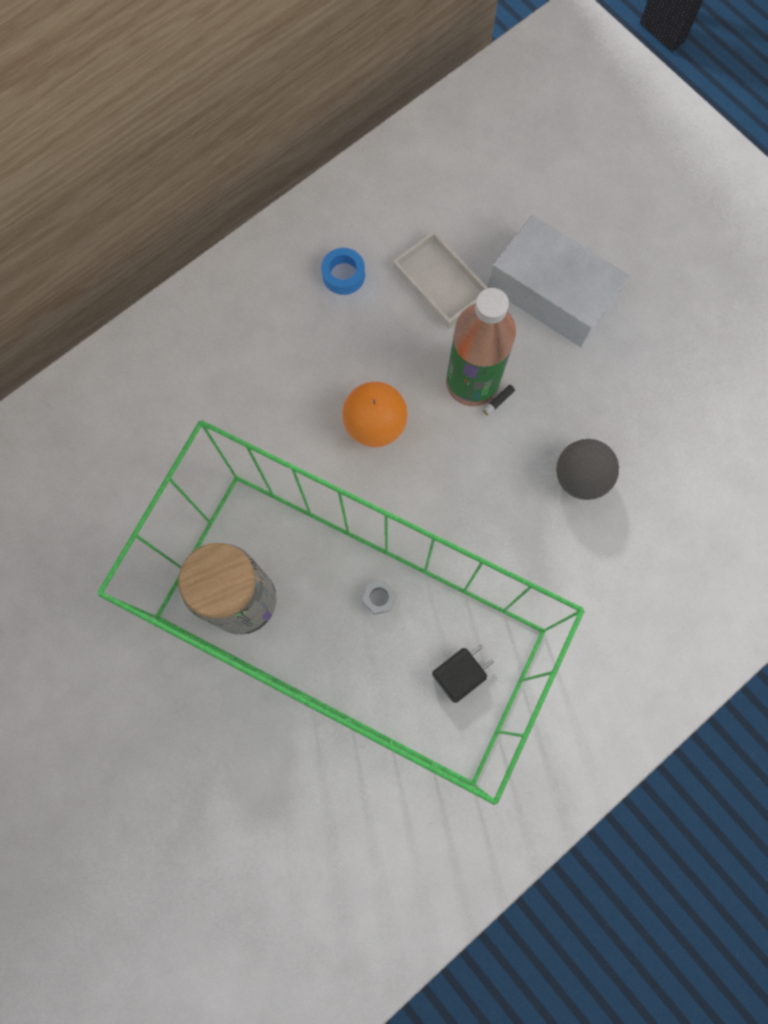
Please tell me the depth of the battery near (498, 400) as seen from the camera.
[A] 0.944m
[B] 0.496m
=> [A] 0.944m
Need to know the nearer one: the nut near (379, 586) or the surface at (113, 280).
[A] the surface at (113, 280)
[B] the nut near (379, 586)
=> [B] the nut near (379, 586)
If you measured straight from the battery near (498, 400) to the nut near (379, 586) with a ruler, what would you get?
[A] 0.127m
[B] 0.253m
[C] 0.504m
=> [B] 0.253m
What is the distance between the surface at (609, 62) and the plug near (461, 674), measured point to point?
[A] 0.515m
[B] 0.213m
[C] 0.801m
[D] 0.331m
=> [C] 0.801m
